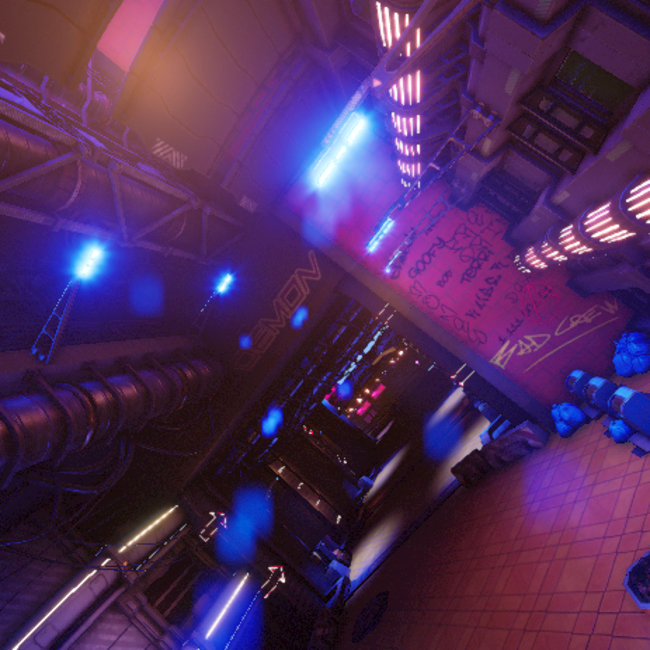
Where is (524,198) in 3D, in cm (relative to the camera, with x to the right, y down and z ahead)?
(535, -336, 1313)

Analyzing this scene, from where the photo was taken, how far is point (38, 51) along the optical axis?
6.60 meters

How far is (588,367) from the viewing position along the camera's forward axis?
1533cm

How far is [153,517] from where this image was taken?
19110 millimetres

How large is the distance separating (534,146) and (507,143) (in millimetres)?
1642

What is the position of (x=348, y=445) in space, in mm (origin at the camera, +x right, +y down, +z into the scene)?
(2237, 12440, 45114)

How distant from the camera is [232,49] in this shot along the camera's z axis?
33.2 ft

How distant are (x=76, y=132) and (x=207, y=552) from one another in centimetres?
1846

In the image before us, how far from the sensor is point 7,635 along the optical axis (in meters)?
13.7

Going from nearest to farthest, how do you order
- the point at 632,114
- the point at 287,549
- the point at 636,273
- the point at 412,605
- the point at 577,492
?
the point at 632,114 → the point at 636,273 → the point at 577,492 → the point at 412,605 → the point at 287,549

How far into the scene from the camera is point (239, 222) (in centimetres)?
1884

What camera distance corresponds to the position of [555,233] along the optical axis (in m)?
10.9

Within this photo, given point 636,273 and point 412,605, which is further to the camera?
point 412,605

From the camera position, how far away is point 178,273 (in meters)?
20.7

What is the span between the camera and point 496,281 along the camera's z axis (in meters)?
15.8

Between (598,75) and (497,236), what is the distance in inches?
335

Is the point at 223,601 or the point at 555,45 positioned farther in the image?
the point at 223,601

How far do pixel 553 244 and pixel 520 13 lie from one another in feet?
19.2

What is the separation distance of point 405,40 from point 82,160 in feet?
30.6

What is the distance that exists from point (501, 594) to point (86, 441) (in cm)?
1126

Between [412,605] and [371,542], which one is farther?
[371,542]

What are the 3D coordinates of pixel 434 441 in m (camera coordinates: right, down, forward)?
(6.77, 7.48, 28.50)

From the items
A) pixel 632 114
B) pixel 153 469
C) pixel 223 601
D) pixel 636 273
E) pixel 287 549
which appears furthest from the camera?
pixel 287 549
